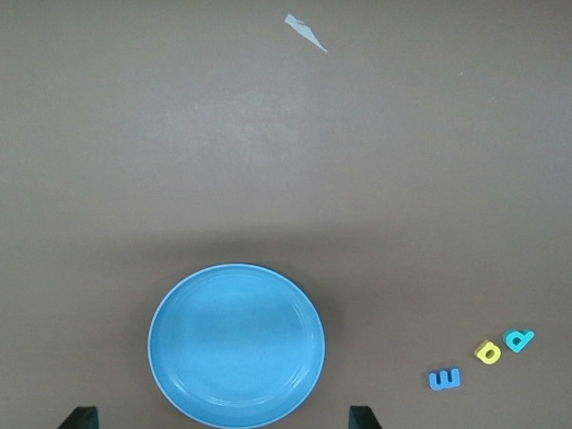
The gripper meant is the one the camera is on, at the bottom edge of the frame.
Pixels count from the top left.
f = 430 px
(1) In a straight line, how far is the blue plate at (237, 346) from the fingertips? Answer in inches. No need to be exact. Use a full sentence.
Solution: Measured at the fingertips, my distance to the blue plate is 13 in.
